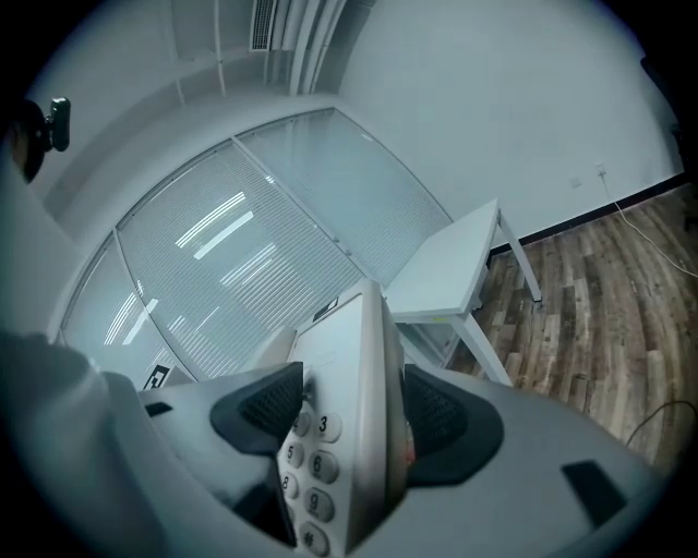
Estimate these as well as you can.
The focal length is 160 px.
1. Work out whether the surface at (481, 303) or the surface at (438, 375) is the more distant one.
The surface at (481, 303).
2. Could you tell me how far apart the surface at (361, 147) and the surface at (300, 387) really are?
170.5 cm.
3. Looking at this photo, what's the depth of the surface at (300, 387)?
8.4 cm.
